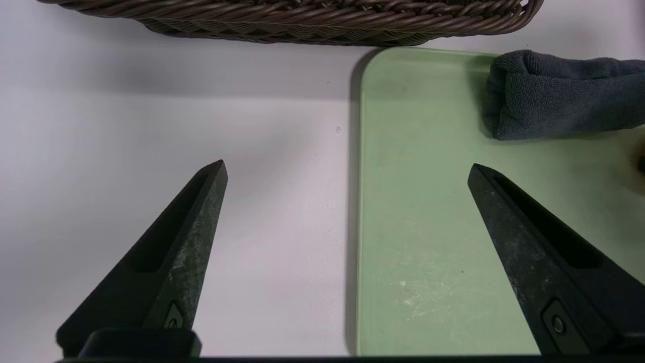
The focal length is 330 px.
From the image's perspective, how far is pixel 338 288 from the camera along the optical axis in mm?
257

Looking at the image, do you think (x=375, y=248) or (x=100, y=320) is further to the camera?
(x=375, y=248)

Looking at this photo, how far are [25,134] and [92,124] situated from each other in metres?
0.05

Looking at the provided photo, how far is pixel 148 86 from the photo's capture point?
10.32 inches

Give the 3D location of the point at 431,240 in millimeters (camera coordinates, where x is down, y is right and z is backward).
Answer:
(46, 89, -263)

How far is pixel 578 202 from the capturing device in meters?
0.28

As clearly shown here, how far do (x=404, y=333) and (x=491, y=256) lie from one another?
9.5cm

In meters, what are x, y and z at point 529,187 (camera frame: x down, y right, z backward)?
(0.004, 0.177, -0.275)

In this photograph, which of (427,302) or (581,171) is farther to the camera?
(581,171)

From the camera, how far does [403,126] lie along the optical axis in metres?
0.27

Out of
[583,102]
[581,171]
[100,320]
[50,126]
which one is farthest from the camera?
[581,171]

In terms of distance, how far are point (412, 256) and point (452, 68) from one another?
0.543ft

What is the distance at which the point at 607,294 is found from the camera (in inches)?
2.66

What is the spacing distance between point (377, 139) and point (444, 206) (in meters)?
0.08

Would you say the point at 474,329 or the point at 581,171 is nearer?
the point at 474,329

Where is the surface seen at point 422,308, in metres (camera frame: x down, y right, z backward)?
(0.099, 0.080, -0.257)

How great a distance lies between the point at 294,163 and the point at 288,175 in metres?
0.01

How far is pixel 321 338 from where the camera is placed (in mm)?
252

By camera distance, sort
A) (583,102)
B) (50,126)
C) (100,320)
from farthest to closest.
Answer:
1. (50,126)
2. (583,102)
3. (100,320)

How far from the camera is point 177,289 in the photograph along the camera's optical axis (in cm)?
7.9

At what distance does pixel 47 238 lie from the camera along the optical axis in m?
0.24

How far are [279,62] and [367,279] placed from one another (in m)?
0.19

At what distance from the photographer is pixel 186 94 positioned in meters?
0.26
